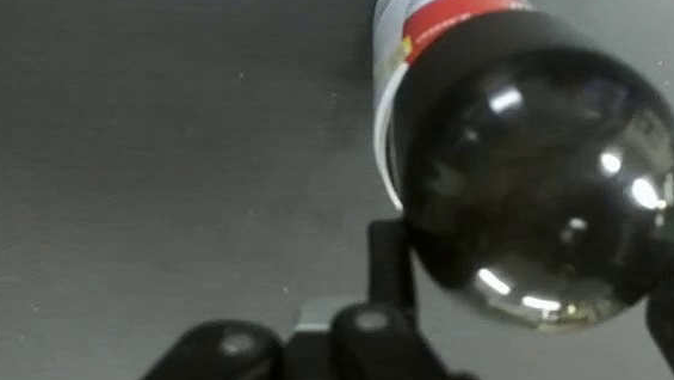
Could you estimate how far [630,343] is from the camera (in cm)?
36.7

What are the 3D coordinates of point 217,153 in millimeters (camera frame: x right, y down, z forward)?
(-46, -14, 342)

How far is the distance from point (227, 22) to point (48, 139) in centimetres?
8.4

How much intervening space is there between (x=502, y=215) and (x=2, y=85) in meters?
0.250

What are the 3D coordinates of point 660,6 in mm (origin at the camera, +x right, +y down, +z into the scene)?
(118, -67, 314)

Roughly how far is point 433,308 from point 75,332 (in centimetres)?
15.0

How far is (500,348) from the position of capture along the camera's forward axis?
0.370 metres

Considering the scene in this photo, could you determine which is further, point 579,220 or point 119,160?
point 119,160

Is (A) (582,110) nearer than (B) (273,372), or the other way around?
(B) (273,372)

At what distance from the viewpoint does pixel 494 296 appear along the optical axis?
0.147 meters

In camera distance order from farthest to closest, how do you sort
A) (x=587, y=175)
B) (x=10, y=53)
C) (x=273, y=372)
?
1. (x=10, y=53)
2. (x=587, y=175)
3. (x=273, y=372)

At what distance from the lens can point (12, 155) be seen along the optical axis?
1.131 feet

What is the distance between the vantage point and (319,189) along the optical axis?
1.134 feet

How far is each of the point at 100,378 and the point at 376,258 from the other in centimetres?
26.8

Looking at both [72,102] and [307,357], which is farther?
[72,102]

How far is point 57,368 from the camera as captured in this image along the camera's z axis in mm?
380

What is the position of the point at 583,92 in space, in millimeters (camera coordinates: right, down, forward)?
(40, -16, 140)

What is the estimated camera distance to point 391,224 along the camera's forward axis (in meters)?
0.159

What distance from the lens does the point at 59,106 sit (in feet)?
1.105

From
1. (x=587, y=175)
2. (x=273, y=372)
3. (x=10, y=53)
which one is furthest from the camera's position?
(x=10, y=53)

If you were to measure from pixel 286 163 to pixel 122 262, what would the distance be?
8.1 centimetres

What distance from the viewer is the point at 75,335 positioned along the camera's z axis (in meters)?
0.374

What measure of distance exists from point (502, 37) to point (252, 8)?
179mm
